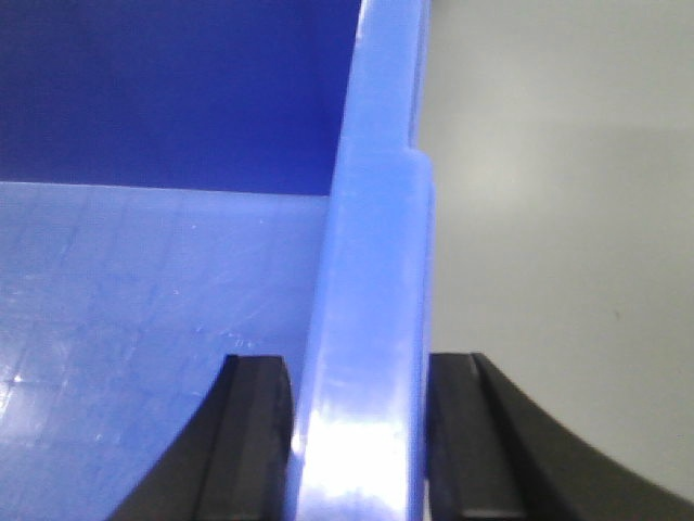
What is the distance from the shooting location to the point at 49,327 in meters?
0.297

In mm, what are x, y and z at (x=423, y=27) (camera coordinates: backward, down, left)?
(-148, -58, -22)

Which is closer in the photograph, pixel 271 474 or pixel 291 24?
pixel 271 474

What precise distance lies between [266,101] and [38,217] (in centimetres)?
17.9

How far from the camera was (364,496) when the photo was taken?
87mm

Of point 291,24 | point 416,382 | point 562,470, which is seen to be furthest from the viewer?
point 291,24

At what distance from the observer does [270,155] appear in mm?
287

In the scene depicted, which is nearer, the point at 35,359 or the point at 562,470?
the point at 562,470

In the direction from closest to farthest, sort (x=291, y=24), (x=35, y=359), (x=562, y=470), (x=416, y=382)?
(x=562, y=470) → (x=416, y=382) → (x=291, y=24) → (x=35, y=359)

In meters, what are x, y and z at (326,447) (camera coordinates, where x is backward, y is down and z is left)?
(-0.091, 0.035, 0.003)

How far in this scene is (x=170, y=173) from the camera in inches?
12.32

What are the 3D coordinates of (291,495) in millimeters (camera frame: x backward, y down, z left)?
(-88, 42, 8)

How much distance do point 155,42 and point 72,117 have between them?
3.18 inches

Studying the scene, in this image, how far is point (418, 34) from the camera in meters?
0.145

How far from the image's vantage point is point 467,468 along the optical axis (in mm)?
82

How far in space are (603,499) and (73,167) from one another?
327 mm

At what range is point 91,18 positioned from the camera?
221 millimetres

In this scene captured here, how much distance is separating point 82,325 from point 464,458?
26.6cm

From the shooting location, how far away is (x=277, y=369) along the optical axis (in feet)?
0.342

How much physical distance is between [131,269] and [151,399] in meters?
0.076

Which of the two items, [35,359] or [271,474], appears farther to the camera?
[35,359]

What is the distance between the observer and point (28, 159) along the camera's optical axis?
31.8 centimetres

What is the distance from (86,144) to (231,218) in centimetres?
8.6
